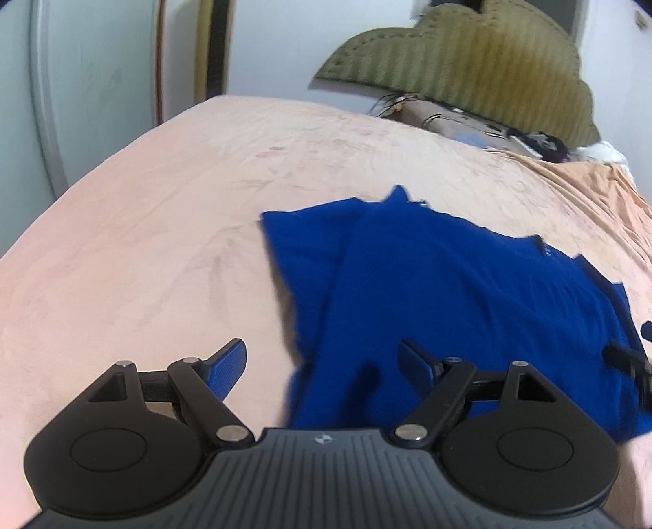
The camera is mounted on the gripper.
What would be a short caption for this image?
Blue garment on a peach-sheeted bed
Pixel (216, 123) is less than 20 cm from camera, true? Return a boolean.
False
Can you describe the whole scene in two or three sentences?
A blue garment lies loosely folded on a bed covered with a pale peach sheet, with a dark gripper in the foreground. Behind it, a scalloped olive-green headboard stands against a white wall, with assorted fabric items piled near it. Pale blue-grey panels are visible on the left.
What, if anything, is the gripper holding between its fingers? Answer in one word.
Nothing
